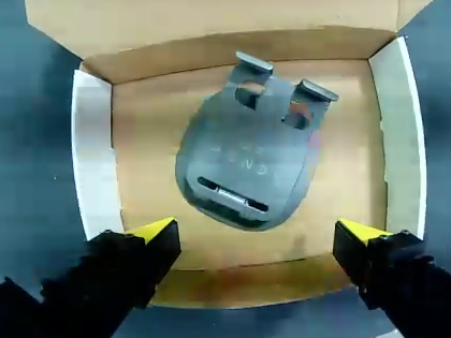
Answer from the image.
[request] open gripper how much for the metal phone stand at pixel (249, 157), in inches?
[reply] 3.1 inches
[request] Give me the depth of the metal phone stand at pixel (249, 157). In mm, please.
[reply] 121 millimeters
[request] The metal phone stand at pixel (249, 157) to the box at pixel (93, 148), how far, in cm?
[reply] 9.7 centimeters
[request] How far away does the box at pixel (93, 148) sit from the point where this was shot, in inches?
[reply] 4.5 inches
